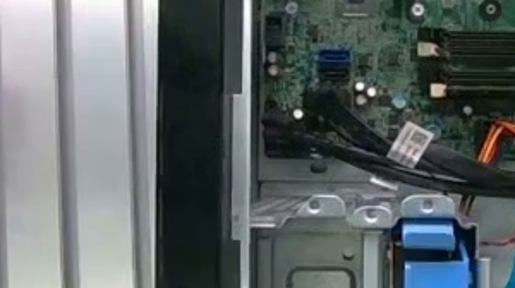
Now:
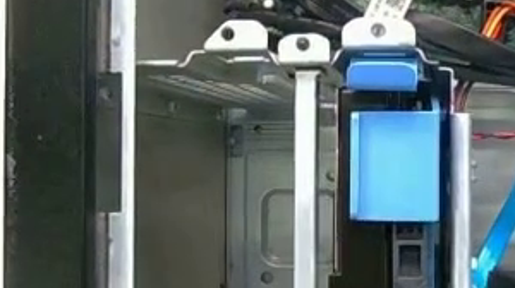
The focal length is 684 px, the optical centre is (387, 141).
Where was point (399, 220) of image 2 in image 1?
out of view
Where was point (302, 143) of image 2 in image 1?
[369, 277]
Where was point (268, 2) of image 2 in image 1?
[298, 113]
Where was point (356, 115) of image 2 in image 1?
[408, 266]
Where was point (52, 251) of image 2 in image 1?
out of view
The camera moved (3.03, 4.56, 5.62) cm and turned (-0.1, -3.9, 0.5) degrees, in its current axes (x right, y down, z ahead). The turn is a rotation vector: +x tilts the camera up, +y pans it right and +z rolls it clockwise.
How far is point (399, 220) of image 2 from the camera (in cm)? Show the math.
In image 1: out of view, so can't triangulate
Depth by eye ≈ 16.2 cm
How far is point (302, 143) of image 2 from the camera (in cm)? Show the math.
In image 1: (369, 277)
Lens distortion: small
Corrected for the turn = (369, 277) rotated by (0.1, 3.9, -0.5) degrees = (417, 276)
Parallax in y = 276 − 143 = 133 px
Pixels from centre = 276 − 141 = 135 px
Depth = (focal length × move down − pixels from centre × move ahead) / parallax = (684 × 4.56 − 135 × 5.62) / 133 = (3119.04 − 758.7) / 133 = 2360.34 / 133 = 17.7 cm
